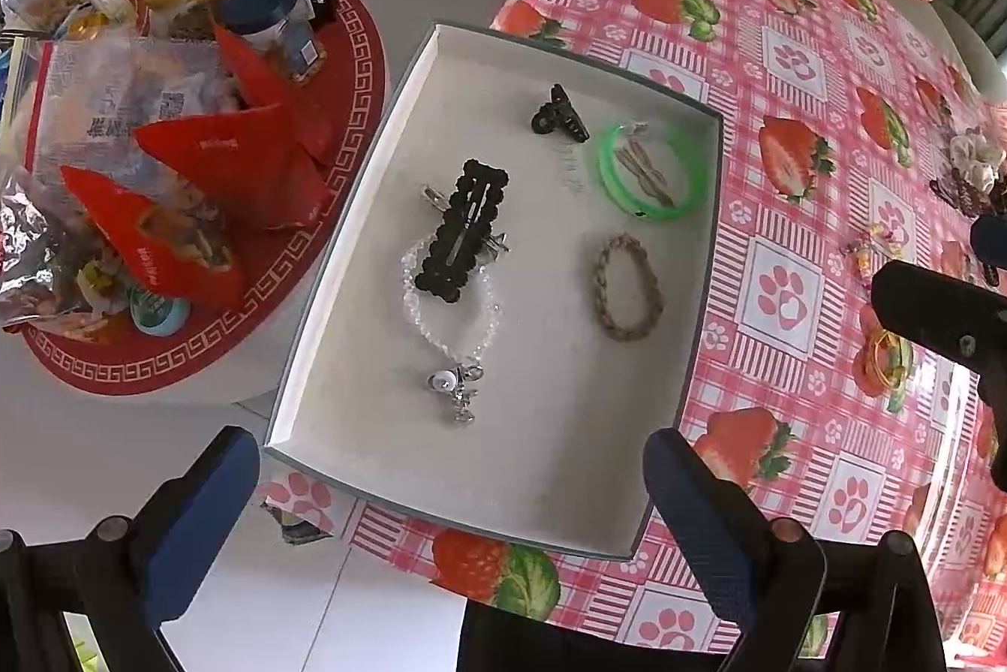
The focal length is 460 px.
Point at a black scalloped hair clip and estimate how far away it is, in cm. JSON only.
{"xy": [464, 230], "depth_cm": 26.3}
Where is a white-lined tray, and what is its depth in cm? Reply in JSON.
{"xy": [547, 464], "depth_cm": 25.0}
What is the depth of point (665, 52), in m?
0.32
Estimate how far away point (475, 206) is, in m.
0.26
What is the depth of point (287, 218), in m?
0.48
